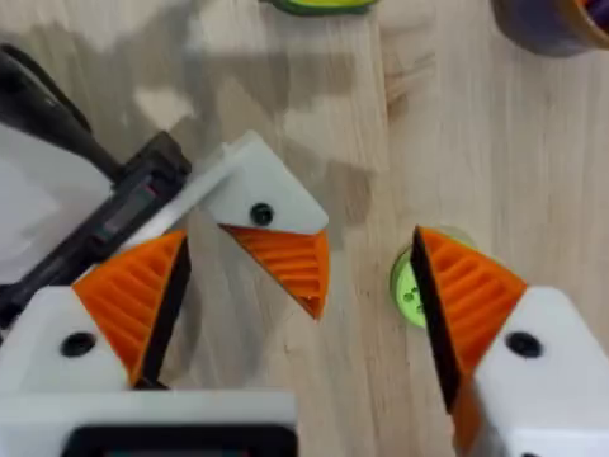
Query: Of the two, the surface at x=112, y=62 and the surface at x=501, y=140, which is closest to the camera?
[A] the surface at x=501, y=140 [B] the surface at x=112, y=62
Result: B
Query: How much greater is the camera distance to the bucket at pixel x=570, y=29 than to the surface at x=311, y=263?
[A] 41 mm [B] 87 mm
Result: B
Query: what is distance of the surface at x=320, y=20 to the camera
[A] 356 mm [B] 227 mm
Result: A
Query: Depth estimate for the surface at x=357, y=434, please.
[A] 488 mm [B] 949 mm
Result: A
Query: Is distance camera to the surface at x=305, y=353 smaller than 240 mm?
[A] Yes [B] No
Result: B
